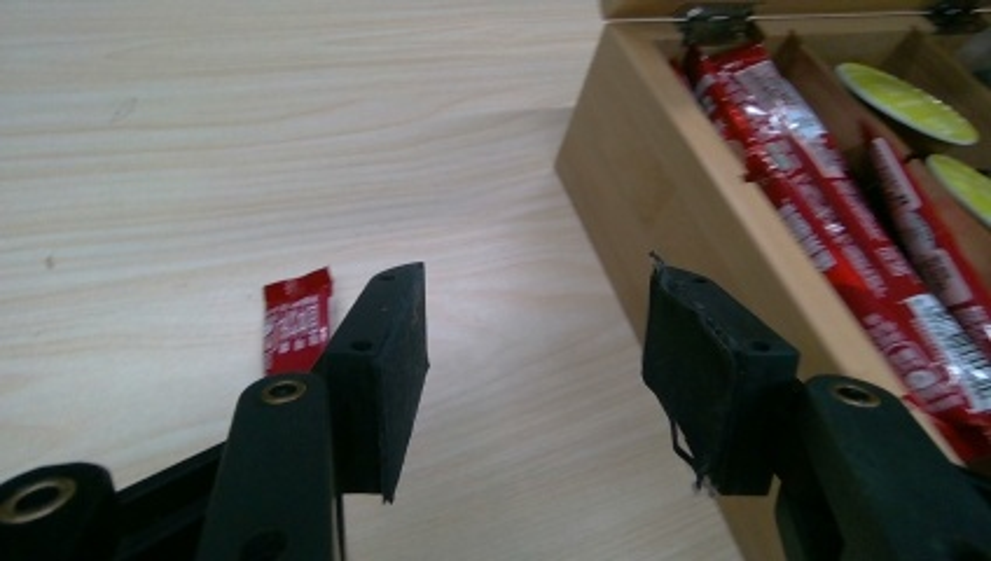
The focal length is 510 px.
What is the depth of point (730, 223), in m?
0.144
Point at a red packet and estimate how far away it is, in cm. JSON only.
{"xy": [293, 319], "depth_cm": 17.5}
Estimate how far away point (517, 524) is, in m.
0.158
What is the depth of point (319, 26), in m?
0.276
